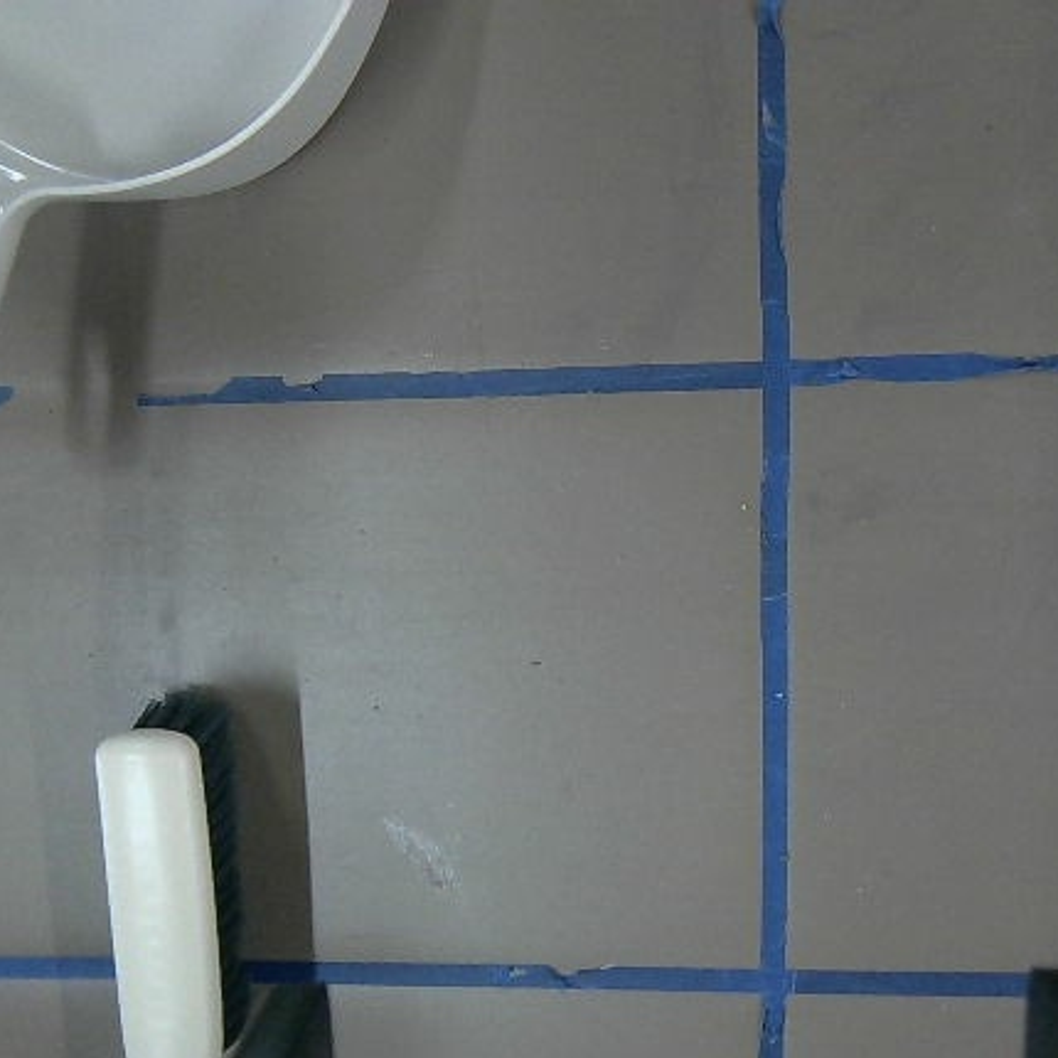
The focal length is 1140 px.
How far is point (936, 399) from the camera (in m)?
0.427
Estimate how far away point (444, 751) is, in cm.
46.0
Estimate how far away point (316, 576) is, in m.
0.456
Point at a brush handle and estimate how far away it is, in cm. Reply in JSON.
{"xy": [151, 776], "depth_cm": 41.7}
